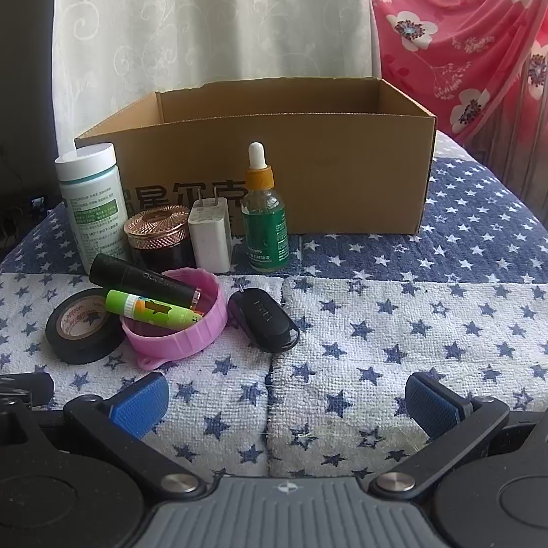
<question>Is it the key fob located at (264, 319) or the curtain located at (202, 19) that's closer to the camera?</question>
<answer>The key fob is nearer.</answer>
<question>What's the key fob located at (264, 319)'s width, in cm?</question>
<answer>Probably around 2.7 centimetres.</answer>
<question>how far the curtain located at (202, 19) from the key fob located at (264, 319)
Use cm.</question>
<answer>Looks like 98.6 centimetres.</answer>
